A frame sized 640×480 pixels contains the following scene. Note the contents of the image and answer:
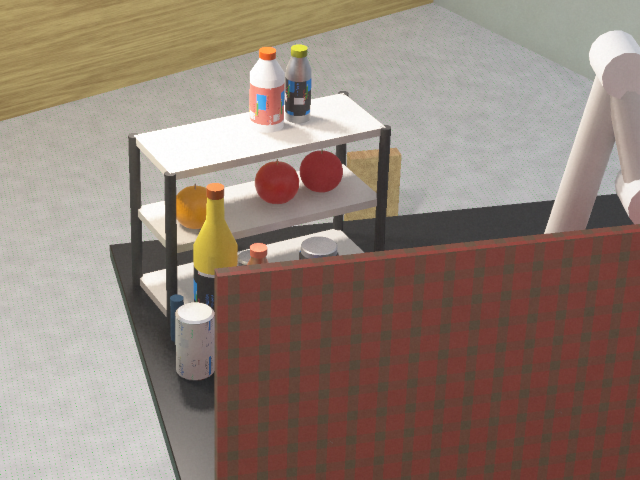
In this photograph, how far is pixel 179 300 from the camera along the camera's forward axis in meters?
3.025

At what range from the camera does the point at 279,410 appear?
227.2 cm

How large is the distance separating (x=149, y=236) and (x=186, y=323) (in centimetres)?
221.6

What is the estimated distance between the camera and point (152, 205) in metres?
3.161

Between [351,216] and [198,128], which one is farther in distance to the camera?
[351,216]

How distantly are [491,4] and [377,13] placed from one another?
43.7cm

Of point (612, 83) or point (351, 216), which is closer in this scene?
point (612, 83)

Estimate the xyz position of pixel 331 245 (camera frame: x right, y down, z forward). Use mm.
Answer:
(21, 10, 3113)

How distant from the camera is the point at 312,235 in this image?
337.6 cm

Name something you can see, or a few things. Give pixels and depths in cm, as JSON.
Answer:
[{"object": "can", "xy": [194, 341], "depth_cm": 291.6}]

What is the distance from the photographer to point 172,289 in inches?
120.65

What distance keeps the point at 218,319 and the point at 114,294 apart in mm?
2670

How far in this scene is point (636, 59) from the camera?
2.622 metres

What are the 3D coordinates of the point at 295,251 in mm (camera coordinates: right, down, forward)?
(-47, 22, 3320)

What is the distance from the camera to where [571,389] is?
2.380 metres

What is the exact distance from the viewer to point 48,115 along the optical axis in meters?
5.773

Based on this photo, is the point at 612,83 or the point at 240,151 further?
the point at 240,151

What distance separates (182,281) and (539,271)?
3.581 feet
